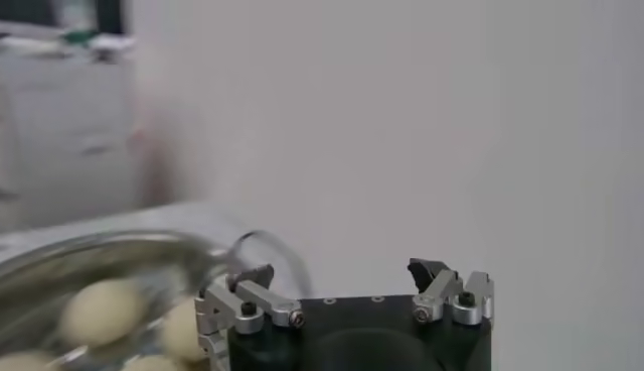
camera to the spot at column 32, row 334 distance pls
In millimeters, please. 353 millimeters.
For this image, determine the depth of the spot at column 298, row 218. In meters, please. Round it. 0.56 meters.
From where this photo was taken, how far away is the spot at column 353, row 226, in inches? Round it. 19 inches.
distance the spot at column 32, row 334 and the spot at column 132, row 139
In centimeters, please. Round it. 82 centimeters.
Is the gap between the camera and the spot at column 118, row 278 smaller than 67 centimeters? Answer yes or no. Yes.
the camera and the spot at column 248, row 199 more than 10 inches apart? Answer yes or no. Yes.
